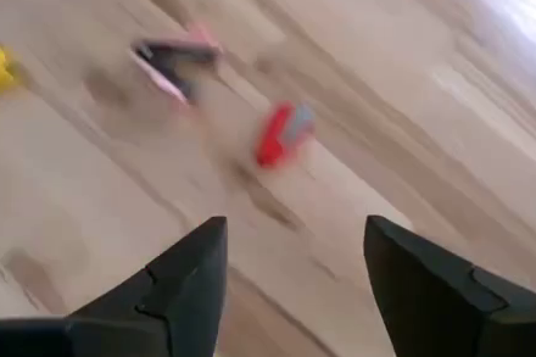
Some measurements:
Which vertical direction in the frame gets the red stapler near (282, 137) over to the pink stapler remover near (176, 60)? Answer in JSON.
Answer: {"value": "up"}
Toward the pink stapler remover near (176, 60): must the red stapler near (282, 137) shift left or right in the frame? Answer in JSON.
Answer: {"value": "left"}
